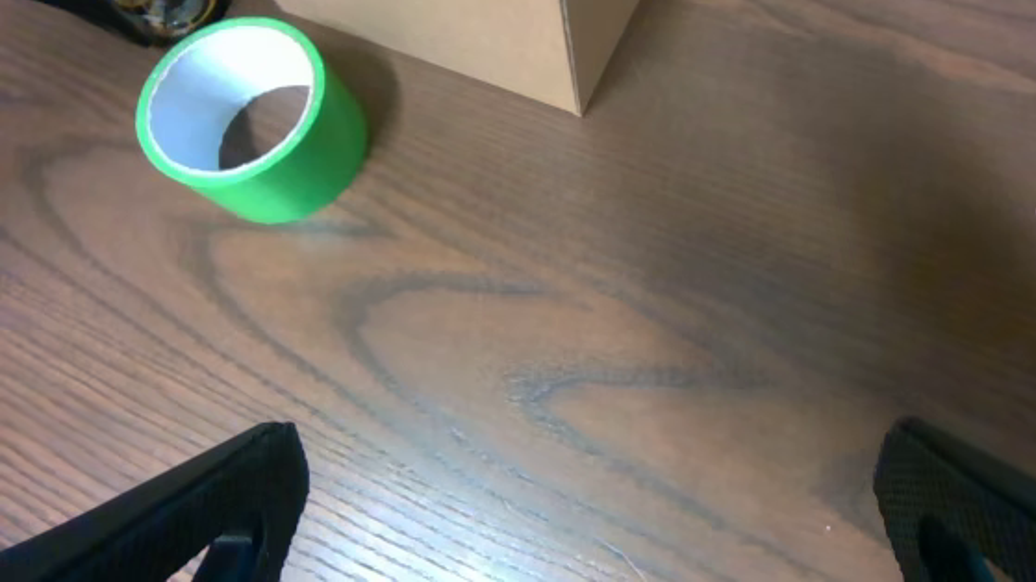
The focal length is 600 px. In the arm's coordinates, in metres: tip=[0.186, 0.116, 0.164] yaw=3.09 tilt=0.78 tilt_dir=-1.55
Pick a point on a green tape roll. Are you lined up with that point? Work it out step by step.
Green tape roll: at (249, 56)
Where the gripper would land if it went straight down: (615, 464)
Offset right in the image ≈ -0.183 m
Offset up in the image ≈ 0.192 m
Image right, in the arm's axes = (cos(yaw), sin(yaw)) = (cos(3.09), sin(3.09)) = (-0.999, 0.052)
Image up, in the arm's axes = (-sin(yaw), cos(yaw)) = (-0.052, -0.999)
Move = offset right · image right + offset up · image up = -0.183 · (-0.999, 0.052) + 0.192 · (-0.052, -0.999) = (0.173, -0.201) m
New position = tip + move = (0.186, 0.116) + (0.173, -0.201) = (0.359, -0.085) m
Distance to move = √(0.173² + (-0.201)²) = 0.265 m
Lined up (within 0.02 m)? 0.265 ≥ 0.02, so no
